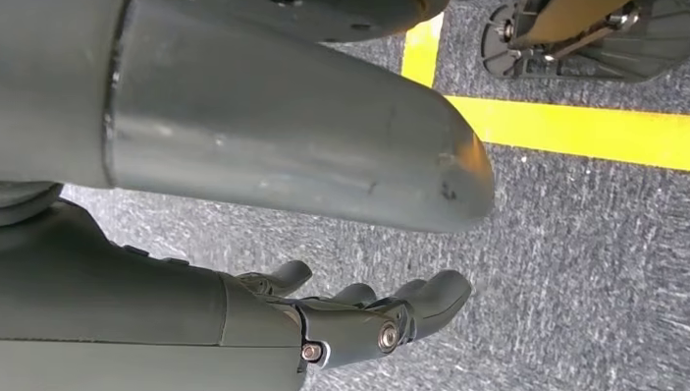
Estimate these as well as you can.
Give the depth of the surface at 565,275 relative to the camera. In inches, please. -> 22.1 in.
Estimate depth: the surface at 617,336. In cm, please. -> 52.2 cm.
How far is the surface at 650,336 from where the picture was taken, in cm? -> 50.1 cm.
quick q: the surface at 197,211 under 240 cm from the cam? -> Yes.
